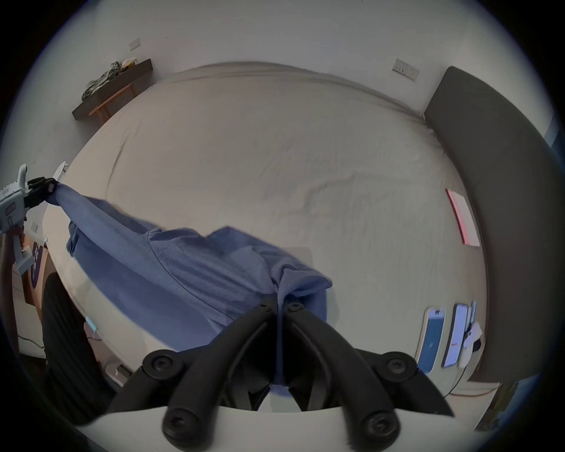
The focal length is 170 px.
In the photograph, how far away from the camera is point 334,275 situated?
0.26 meters

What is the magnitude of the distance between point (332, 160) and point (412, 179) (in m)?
0.26

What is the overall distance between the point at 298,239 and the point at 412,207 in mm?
310

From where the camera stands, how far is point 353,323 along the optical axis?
223mm

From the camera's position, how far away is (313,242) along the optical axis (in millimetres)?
277

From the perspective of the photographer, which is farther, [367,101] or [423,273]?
[367,101]

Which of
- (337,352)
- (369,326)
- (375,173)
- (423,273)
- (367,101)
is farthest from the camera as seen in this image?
(367,101)

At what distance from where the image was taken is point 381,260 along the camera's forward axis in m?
0.27

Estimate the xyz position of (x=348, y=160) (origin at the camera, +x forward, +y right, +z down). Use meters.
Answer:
(0.373, 0.163, -0.162)

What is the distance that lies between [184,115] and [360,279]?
69.7 centimetres

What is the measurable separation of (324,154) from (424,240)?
32.1 centimetres

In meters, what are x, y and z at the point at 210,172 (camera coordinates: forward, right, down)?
(0.325, -0.155, -0.115)

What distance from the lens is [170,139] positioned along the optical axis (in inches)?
14.72

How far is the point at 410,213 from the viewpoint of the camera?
0.33 meters

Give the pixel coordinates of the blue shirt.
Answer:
[195, 268]

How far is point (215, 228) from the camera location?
10.76 inches

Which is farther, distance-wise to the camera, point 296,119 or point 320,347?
point 296,119

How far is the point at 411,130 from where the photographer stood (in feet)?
1.78
